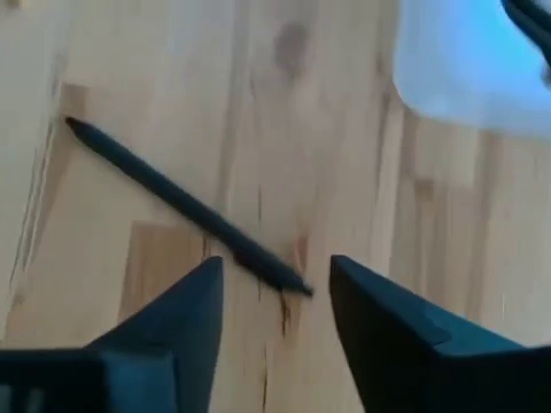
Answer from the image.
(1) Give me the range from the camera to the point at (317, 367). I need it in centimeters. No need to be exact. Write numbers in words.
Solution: nineteen centimetres
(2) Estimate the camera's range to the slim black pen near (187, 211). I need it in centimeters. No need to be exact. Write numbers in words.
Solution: eighteen centimetres
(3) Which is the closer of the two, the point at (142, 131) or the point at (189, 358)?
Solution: the point at (189, 358)
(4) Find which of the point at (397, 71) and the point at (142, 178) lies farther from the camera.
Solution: the point at (397, 71)
